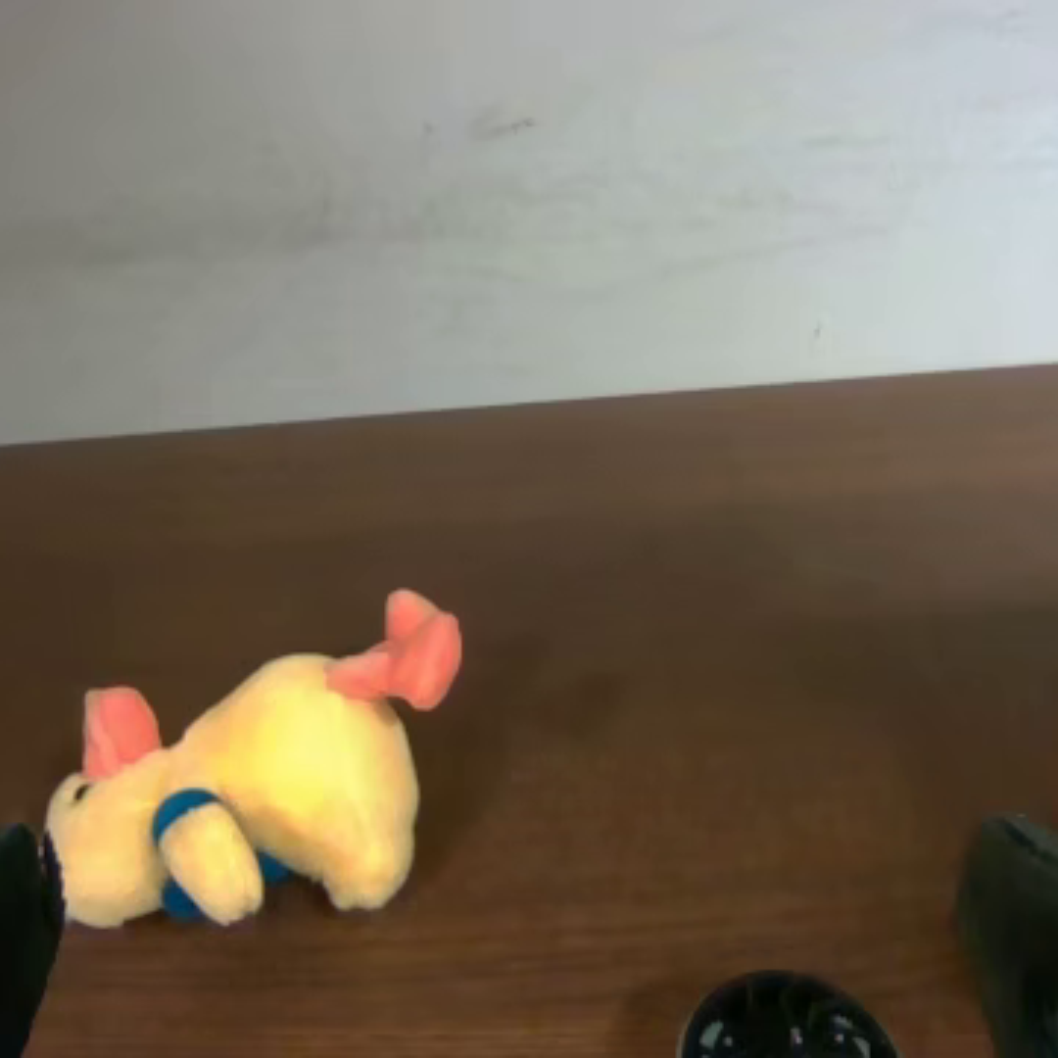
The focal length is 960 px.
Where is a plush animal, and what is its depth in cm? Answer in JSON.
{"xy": [280, 794], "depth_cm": 28.3}
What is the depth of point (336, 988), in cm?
27.3
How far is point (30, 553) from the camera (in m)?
0.518
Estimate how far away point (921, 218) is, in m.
0.556
